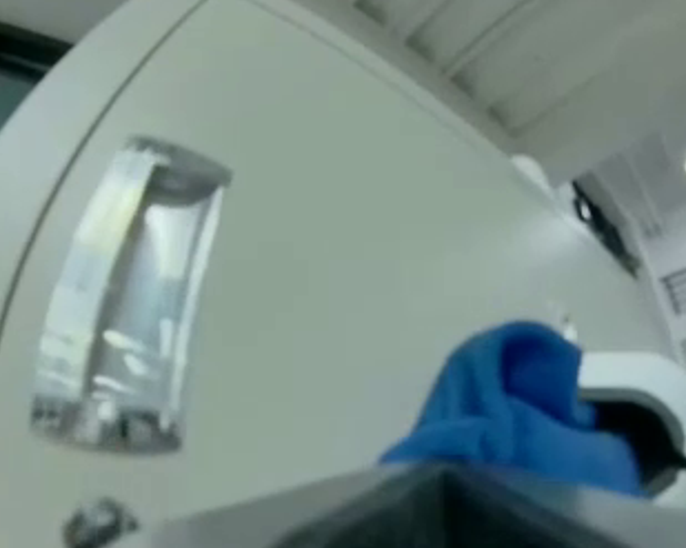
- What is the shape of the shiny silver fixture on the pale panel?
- It is a long, roughly rectangular shape.
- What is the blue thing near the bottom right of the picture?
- It is a piece of soft blue cloth.
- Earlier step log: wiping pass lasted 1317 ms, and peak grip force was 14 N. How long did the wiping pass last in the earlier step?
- The wiping pass lasted 1317 ms.
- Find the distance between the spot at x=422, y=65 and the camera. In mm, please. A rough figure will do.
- Roughly 1184 millimeters
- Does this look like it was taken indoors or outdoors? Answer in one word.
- Indoors
